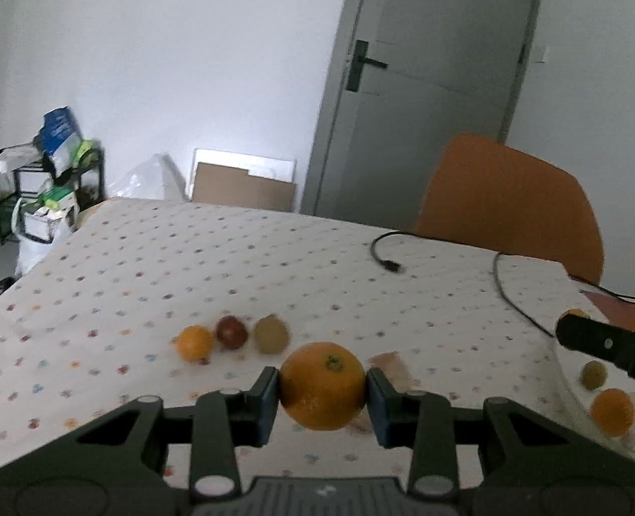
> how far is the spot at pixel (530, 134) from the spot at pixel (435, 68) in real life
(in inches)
20.4
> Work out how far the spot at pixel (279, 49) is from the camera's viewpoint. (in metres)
1.453
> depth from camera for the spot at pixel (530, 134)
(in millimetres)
1427
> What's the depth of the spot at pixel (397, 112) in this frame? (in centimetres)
158.3
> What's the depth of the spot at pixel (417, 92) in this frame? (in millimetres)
1542
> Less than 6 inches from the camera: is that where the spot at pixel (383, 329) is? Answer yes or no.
No.
